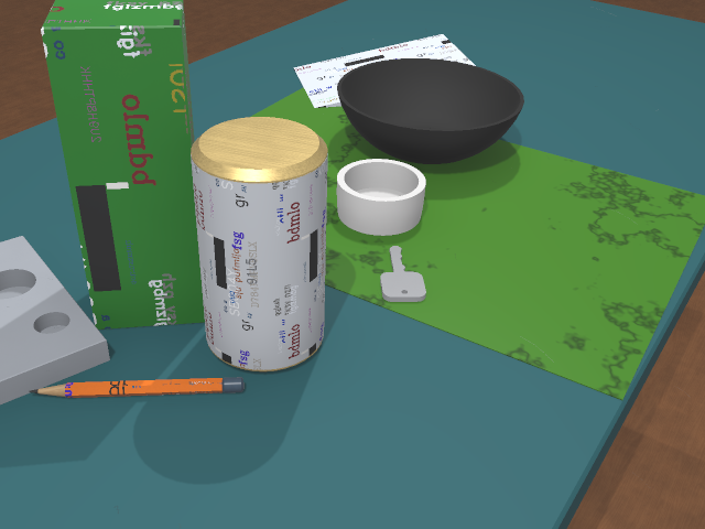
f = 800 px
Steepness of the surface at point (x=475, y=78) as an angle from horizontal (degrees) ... 69
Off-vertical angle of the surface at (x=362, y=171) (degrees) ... 1
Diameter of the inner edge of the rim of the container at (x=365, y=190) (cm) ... 5.2
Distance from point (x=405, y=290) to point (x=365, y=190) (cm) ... 12.1
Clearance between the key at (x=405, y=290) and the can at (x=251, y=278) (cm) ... 4.6
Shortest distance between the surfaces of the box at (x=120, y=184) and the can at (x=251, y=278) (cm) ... 0.4
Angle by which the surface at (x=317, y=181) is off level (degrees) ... 90
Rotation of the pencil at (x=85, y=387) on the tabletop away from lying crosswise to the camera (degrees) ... 5
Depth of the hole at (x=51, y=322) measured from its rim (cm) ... 0.9
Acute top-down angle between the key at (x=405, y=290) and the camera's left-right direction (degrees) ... 86
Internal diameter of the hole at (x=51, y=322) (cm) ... 1.9
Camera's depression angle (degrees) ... 34
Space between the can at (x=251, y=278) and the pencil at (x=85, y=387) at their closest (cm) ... 0.8
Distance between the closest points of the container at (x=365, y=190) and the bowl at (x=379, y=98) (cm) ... 2.0
